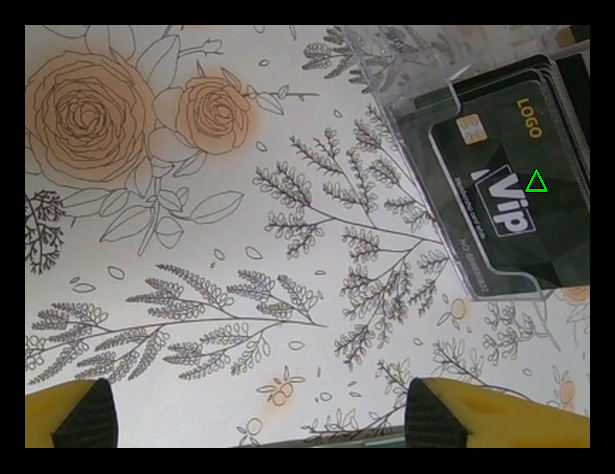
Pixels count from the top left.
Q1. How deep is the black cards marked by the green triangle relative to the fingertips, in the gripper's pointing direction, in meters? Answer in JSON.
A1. {"result_m": 0.118}

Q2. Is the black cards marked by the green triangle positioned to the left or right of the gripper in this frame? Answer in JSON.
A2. {"result": "right"}

